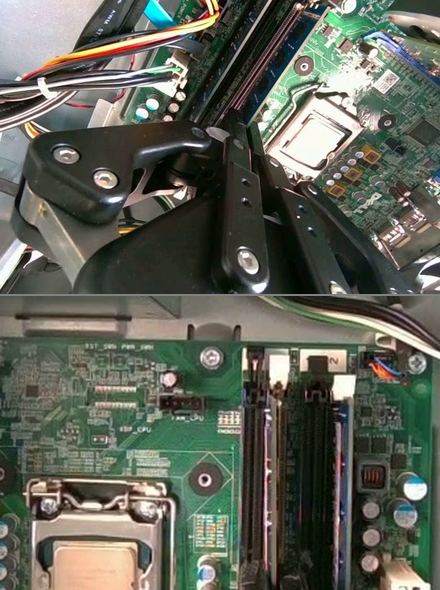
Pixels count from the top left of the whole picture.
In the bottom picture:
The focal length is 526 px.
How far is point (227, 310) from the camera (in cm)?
19.7
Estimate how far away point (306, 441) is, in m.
0.174
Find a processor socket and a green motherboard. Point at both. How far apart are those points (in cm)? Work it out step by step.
Processor socket: pixel (89, 585), depth ≈ 18.3 cm
Green motherboard: pixel (83, 414), depth ≈ 18.9 cm
Gap in the image plane ≈ 6.0 cm
Depth gap = 18.9 - 18.3 = 0.6 cm
Straight-line distance = √(gap in the image plane² + depth gap²) = √(6.0² + 0.6²) = 6.0 cm
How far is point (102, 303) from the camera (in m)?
0.161
